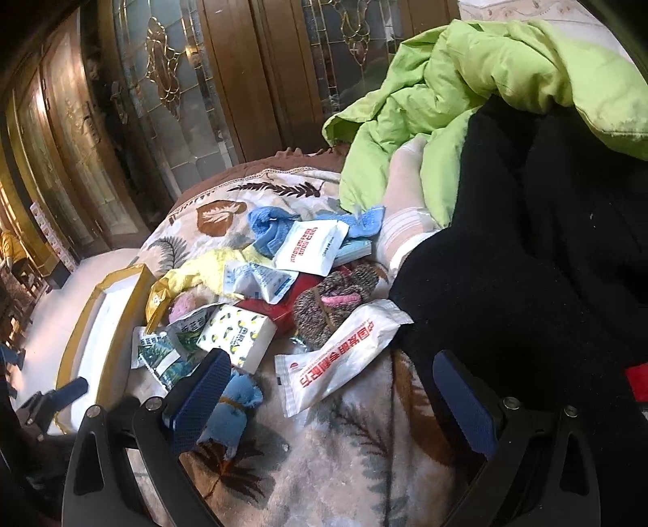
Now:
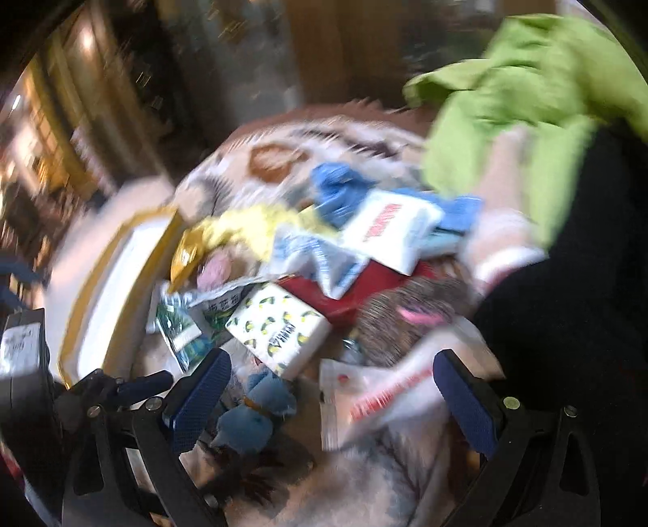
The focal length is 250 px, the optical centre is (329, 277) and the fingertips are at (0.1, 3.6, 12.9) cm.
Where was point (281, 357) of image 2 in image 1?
[240, 352]
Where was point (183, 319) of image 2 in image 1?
[162, 351]
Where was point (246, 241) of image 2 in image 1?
[204, 282]
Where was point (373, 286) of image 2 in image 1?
[304, 291]
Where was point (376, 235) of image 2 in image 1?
[300, 254]
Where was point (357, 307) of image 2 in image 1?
[293, 307]
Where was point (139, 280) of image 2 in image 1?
[119, 328]
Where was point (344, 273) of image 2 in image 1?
[280, 286]
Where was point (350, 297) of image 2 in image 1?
[288, 303]
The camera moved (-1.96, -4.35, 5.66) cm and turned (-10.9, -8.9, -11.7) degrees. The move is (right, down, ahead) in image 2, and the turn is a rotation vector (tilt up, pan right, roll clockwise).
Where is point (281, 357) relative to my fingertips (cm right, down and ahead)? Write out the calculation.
Match in image 1: (240, 352)
Lens distortion: small
Without the rotation = (240, 352) rotated by (10.9, 8.9, 11.7) degrees = (276, 286)
Disparity in y = 286 - 357 = -71 px
Pixels from centre = 286 - 277 = 9 px
Depth = (focal length * move down - pixels from centre * move ahead) / disparity = (250 * (-4.35) - 9 * 5.66) / (-71) = (-1087.5 - 50.94) / (-71) = -1138.44 / (-71) = 16.0 cm
Right of the camera ~ -3.3 cm
Down from the camera ~ 5.4 cm
From the fingertips = (right, down, depth) - fingertips = (-3.3, 5.4, 16.0) - (0.1, 3.6, 12.9) = (-3.4, 1.8, 3.1) cm
Between the fingers? no
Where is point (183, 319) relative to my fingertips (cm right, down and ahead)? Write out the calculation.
Match in image 1: (162, 351)
Lens distortion: noticeable, but triangulation still works here
Without the rotation = (162, 351) rotated by (10.9, 8.9, 11.7) degrees = (211, 270)
Disparity in y = 270 - 319 = -49 px
Pixels from centre = 270 - 277 = -7 px
Depth = (focal length * move down - pixels from centre * move ahead) / disparity = (250 * (-4.35) - (-7) * 5.66) / (-49) = (-1087.5 - (-39.62)) / (-49) = -1047.88 / (-49) = 21.4 cm
Right of the camera ~ -14.5 cm
Down from the camera ~ 4.1 cm
From the fingertips = (right, down, depth) - fingertips = (-14.5, 4.1, 21.4) - (0.1, 3.6, 12.9) = (-14.6, 0.5, 8.5) cm
Between the fingers? no
